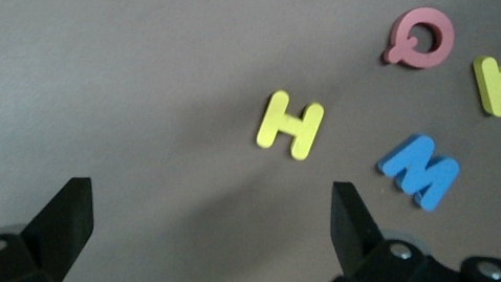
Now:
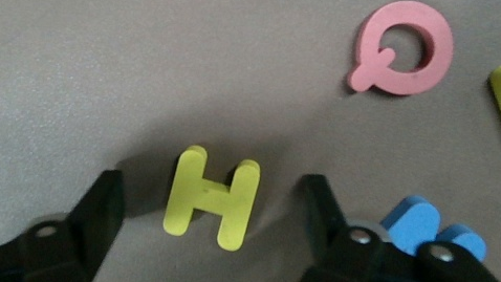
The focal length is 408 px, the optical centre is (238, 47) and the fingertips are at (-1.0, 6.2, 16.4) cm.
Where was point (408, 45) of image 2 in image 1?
[425, 36]
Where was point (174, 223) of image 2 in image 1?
[264, 139]
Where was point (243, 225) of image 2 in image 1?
[310, 143]
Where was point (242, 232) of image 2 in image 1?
[309, 147]
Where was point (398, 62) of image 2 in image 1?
[418, 46]
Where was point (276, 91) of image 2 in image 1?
[337, 58]
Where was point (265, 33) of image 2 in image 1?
[332, 19]
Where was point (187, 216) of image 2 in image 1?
[273, 135]
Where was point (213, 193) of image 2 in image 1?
[292, 122]
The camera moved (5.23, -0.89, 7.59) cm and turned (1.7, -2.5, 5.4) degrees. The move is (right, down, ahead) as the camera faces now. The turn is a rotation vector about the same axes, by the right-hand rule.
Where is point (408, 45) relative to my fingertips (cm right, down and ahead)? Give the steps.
Match in image 1: (425, 36)
Lens distortion: small, but the shift is too small to rely on once the turn is undone
Estimated depth ≈ 14.6 cm
Right of the camera = (x - centre x) * depth / focal length = (408 - 238) * 14.6 / 408 = 6.1 cm
Down from the camera = (y - centre y) * depth / focal length = (45 - 47) * 14.6 / 408 = -0.1 cm
From the fingertips = (right, down, depth) - fingertips = (6.1, -0.1, 14.6) - (-1.0, 6.2, 16.4) = (7.1, -6.3, -1.8) cm
Would the fingertips close on that exact spot? no
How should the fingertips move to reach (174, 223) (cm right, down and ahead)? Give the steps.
Match in image 1: (264, 139)
Lens distortion: small
Without the rotation = (264, 139) rotated by (-1.7, 2.5, -5.4) degrees = (291, 148)
Shift in x = 291 - 174 = 117 px
Pixels from centre = 291 - 238 = 53 px
Depth = (focal length * move right - pixels from centre * move ahead) / shift = (408 * 5.23 - 53 * 7.59) / 117 = (2133.84 - 402.27) / 117 = 1731.57 / 117 = 14.8 cm
Right of the camera = (x - centre x) * depth / focal length = (174 - 238) * 14.8 / 408 = -2.3 cm
Down from the camera = (y - centre y) * depth / focal length = (223 - 47) * 14.8 / 408 = 6.4 cm
From the fingertips = (right, down, depth) - fingertips = (-2.3, 6.4, 14.8) - (-1.0, 6.2, 16.4) = (-1.3, 0.2, -1.6) cm
Would the fingertips close on that exact spot? yes
